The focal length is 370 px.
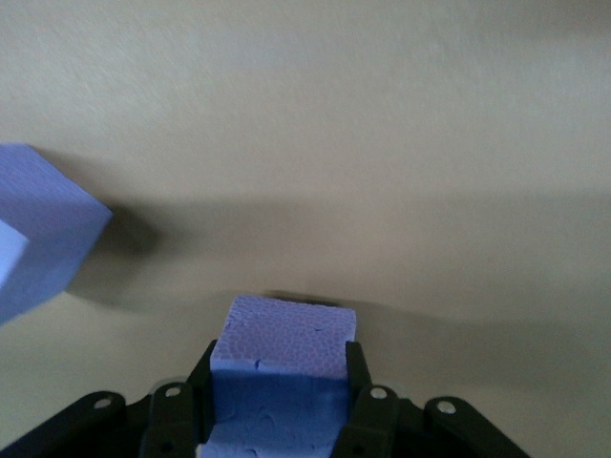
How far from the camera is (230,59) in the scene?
16.9cm

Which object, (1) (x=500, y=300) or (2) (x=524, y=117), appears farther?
(1) (x=500, y=300)

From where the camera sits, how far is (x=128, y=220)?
0.195 metres

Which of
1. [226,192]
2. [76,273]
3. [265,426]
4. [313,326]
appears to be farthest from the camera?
[76,273]

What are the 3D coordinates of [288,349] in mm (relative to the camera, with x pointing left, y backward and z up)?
(8, -144, -45)

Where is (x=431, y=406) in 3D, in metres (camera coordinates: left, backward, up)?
(-0.036, -0.108, -0.051)

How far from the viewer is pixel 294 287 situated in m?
0.196

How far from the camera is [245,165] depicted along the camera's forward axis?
18.1 centimetres

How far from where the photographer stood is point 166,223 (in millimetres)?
193

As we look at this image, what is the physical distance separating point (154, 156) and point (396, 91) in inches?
4.79

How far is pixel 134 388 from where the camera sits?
0.222 metres

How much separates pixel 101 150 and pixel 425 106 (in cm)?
16.1

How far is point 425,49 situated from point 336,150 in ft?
0.193

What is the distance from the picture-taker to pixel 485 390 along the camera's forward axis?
0.669 ft

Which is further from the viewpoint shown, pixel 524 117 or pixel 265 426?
pixel 524 117

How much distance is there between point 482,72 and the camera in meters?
0.164

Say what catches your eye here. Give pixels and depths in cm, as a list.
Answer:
- purple block (285, 330): 15.7 cm

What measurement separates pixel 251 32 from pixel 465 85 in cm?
9.9
